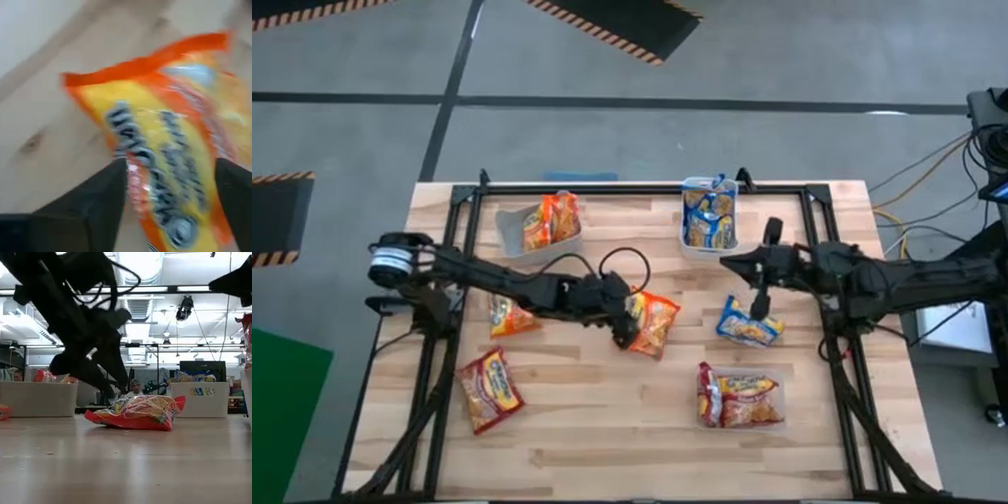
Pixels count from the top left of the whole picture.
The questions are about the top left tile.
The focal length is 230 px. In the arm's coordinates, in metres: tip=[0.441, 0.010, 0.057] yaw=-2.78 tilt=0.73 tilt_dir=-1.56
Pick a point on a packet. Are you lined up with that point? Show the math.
Packet: at (169, 154)
Going straight down, the gripper lands at: (168, 169)
Error right in the image ~ 0.001 m
Error up in the image ~ 0.008 m
Image right, in the arm's axes = (cos(yaw), sin(yaw)) = (cos(-2.78), sin(-2.78)) = (-0.935, -0.354)
Image up, in the arm's axes = (-sin(yaw), cos(yaw)) = (0.354, -0.935)
Move = error right * image right + error up * image up = 0.001 * (-0.935, -0.354) + 0.008 * (0.354, -0.935) = (0.002, -0.008) m
New position = tip + move = (0.441, 0.010) + (0.002, -0.008) = (0.443, 0.002) m
Length of the move = sqrt(0.002**2 + (-0.008)**2) = 0.008 m
Lined up (within 0.02 m)? 0.008 < 0.02, so yes
